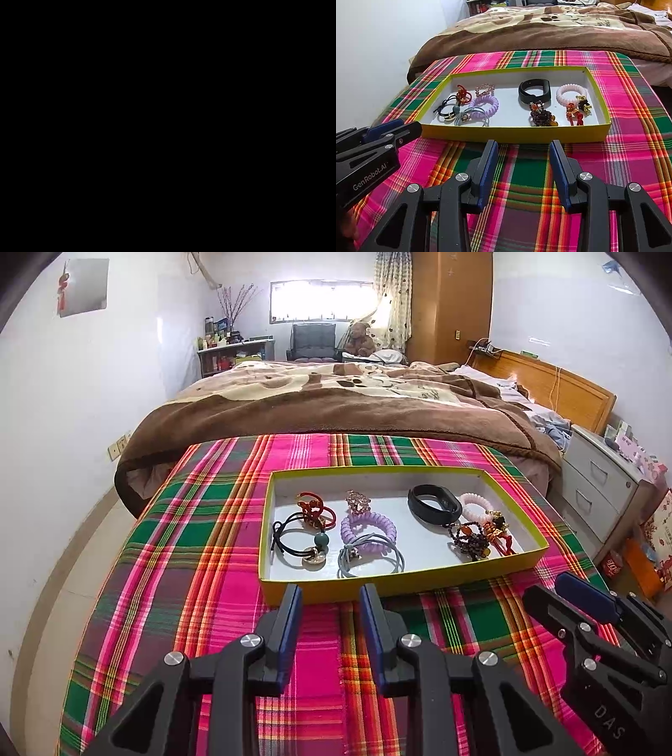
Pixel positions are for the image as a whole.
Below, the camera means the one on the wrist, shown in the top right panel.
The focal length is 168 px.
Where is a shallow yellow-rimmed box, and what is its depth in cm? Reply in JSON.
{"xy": [518, 135], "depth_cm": 19.9}
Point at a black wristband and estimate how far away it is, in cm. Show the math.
Position in the image: (545, 87)
Opposite edges: (518, 94), (550, 89)
Apparent size = √((550 - 518)² + (94 - 89)²) = 32 px
Physical size ≈ 5.1 cm
Depth = focal length · physical size / apparent size = 168 · 5.1 / 32 = 26.8 cm
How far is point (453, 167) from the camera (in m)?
0.191
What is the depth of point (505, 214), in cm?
14.1
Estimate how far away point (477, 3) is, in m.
2.410
